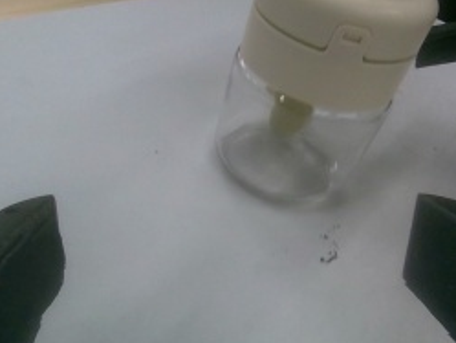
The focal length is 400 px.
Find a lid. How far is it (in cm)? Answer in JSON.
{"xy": [341, 19], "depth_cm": 15.2}
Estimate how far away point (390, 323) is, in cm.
18.8
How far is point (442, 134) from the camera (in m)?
0.31
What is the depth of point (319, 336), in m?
0.18
